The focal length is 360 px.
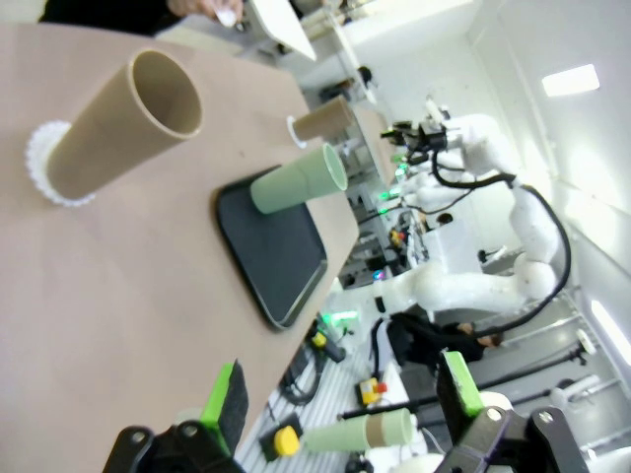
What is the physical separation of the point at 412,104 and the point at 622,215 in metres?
2.951

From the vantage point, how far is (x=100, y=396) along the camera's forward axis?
0.269 metres

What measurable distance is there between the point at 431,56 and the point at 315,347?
450.1 centimetres

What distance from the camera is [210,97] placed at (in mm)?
608

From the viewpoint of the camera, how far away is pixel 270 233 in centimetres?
66.2

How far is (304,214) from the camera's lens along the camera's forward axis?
0.830m

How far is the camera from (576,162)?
3.048 m

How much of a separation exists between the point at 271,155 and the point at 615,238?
146.11 inches

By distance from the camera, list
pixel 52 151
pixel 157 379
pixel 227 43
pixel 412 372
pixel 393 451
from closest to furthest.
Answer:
pixel 52 151 → pixel 157 379 → pixel 393 451 → pixel 227 43 → pixel 412 372

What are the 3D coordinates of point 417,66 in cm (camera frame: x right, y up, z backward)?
(135.5, 233.5, -425.3)

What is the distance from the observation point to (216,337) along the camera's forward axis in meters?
0.446

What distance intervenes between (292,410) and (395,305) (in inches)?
18.34

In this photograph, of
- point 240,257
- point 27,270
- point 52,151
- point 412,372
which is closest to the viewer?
point 27,270

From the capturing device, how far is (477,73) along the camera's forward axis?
13.445ft

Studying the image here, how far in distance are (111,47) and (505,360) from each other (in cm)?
444.0

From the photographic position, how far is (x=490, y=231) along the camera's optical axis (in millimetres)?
4490

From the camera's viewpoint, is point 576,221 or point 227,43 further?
point 576,221

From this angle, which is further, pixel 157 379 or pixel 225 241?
pixel 225 241

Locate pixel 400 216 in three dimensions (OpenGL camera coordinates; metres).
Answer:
(0.701, 0.213, -2.897)

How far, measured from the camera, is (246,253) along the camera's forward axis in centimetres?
57.0

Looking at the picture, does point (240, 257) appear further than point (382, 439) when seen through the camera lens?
No

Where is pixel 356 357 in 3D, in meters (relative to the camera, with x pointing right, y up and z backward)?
(0.142, -0.402, -1.204)

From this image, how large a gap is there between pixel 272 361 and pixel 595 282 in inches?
177.32
